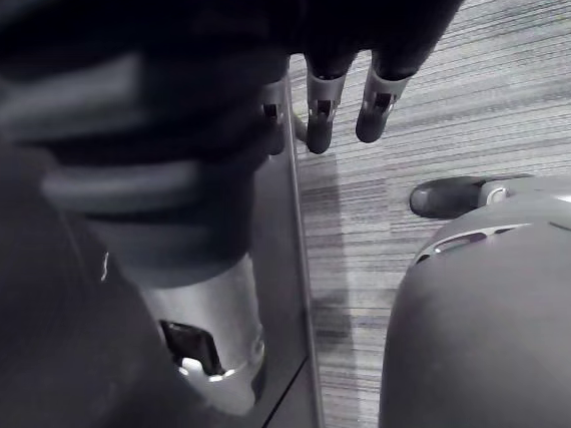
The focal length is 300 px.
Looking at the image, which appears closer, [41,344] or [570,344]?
[570,344]

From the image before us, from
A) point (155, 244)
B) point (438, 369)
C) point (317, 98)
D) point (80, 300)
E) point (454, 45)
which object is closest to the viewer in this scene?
point (155, 244)

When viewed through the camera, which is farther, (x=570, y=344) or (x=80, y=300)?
(x=80, y=300)

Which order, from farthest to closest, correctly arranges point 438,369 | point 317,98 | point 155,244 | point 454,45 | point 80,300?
point 454,45 → point 317,98 → point 80,300 → point 438,369 → point 155,244

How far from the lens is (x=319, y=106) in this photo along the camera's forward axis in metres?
0.152

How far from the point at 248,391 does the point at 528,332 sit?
0.262 feet

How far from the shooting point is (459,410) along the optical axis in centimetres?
7.3

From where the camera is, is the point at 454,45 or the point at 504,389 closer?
the point at 504,389

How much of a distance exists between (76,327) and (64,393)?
22mm

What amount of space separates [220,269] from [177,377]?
12.1cm

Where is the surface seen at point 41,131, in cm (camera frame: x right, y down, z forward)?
(-3.7, -1.2, 4.4)

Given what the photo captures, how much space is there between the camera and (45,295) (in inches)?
3.83

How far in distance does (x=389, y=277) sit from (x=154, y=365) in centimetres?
51.4

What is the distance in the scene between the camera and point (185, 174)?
0.049 metres

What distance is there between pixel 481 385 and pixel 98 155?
0.096m

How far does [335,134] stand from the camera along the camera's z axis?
61.3 centimetres

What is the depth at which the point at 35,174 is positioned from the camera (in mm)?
98

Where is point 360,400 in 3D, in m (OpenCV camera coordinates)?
(0.149, 0.372, 0.601)

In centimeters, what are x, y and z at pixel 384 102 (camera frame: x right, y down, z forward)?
(4.7, -5.3, 14.7)

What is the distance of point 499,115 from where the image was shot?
20.38 inches

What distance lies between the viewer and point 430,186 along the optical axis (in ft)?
1.784

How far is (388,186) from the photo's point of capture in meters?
0.580

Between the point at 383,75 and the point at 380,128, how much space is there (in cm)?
6.7
